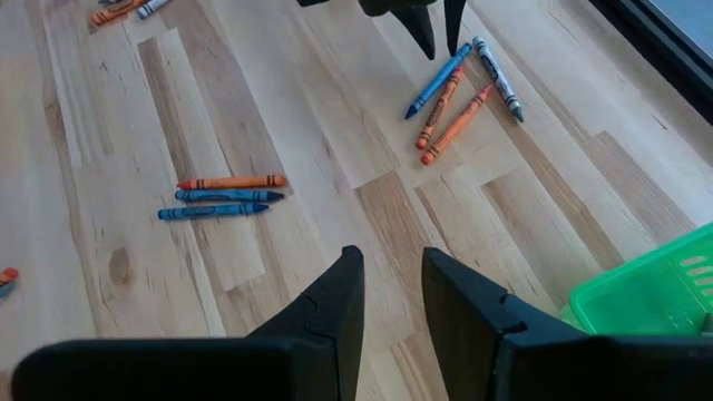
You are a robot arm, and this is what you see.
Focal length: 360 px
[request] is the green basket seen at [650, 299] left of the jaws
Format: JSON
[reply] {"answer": false}
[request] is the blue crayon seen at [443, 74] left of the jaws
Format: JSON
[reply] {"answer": false}
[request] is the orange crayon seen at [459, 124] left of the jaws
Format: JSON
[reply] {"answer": false}
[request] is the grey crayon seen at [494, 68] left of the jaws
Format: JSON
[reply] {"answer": false}
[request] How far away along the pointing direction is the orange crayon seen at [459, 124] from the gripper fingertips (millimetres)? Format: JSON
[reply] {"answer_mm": 204}
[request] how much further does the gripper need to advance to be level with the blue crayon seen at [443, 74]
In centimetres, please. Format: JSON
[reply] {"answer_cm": 24}
